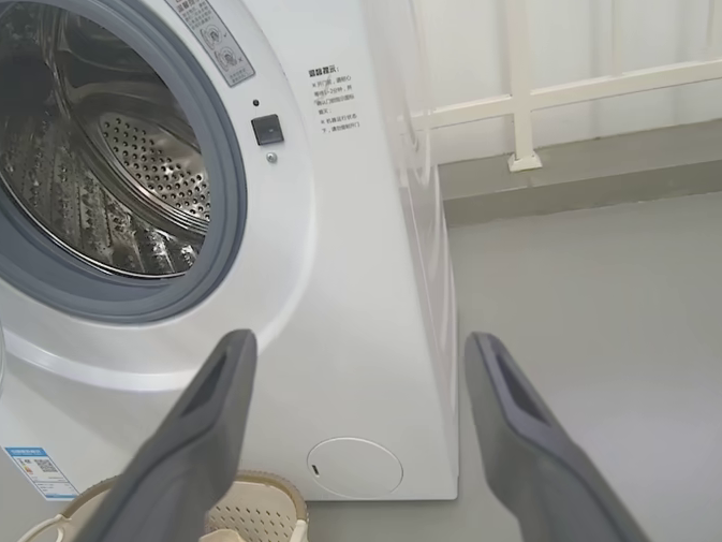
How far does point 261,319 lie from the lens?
48.2cm

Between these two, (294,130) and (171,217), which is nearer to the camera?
(294,130)

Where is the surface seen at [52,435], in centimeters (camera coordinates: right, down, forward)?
(-35.9, 19.1, 59.9)

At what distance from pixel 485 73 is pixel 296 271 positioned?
82.2 cm

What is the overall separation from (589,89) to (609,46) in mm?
105

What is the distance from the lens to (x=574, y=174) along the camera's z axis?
1.084 m

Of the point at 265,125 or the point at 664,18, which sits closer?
the point at 265,125

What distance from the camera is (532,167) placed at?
3.758 ft

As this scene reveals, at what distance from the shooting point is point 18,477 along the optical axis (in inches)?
29.57

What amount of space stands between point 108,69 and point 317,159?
0.467 metres

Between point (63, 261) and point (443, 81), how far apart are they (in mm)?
839

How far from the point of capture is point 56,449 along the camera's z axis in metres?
0.615

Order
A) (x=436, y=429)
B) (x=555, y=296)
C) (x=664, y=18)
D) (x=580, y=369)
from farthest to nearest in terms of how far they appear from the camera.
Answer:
(x=664, y=18) > (x=555, y=296) > (x=580, y=369) > (x=436, y=429)

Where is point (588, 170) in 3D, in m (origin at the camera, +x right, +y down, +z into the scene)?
(0.459, -0.205, 1.085)

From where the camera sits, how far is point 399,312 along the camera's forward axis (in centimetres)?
43.7

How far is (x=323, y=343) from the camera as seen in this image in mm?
467

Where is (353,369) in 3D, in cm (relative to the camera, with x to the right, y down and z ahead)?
(-0.8, 8.8, 47.8)

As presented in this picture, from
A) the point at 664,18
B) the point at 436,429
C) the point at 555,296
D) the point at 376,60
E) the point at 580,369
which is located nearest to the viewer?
the point at 376,60

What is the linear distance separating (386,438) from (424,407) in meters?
0.057

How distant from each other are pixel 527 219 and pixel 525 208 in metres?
0.023

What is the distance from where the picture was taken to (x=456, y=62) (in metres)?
1.085

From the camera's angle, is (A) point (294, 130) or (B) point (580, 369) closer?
(A) point (294, 130)

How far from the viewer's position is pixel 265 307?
0.475m
